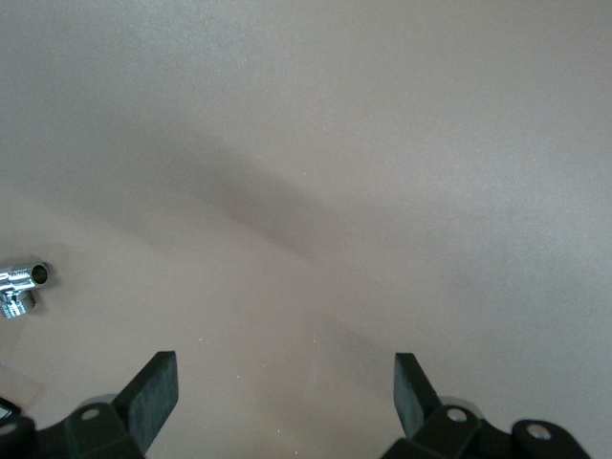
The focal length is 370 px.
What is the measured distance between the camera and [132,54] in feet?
0.763

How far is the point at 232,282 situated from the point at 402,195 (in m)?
0.135

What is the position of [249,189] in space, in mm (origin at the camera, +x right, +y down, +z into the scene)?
(-40, -30, 251)

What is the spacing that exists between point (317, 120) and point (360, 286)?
11.7 centimetres

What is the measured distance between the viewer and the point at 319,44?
22.3cm

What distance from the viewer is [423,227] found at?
24.9cm

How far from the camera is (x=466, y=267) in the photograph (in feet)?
0.834

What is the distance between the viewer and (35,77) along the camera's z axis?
24.1cm

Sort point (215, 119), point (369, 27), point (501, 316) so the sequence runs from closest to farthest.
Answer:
1. point (369, 27)
2. point (215, 119)
3. point (501, 316)

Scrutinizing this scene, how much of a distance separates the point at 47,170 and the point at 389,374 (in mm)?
290

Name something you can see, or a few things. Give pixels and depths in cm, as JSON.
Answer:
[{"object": "small chrome fitting", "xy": [21, 288], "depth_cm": 26.5}]

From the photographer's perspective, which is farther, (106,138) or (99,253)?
(99,253)

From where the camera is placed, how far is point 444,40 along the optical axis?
0.217 meters

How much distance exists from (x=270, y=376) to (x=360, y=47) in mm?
243

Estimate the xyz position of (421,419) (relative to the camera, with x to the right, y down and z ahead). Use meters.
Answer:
(0.035, 0.059, 0.116)

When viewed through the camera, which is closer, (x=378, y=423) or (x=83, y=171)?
(x=83, y=171)

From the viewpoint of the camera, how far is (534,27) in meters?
0.211

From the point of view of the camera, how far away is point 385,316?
10.59 inches
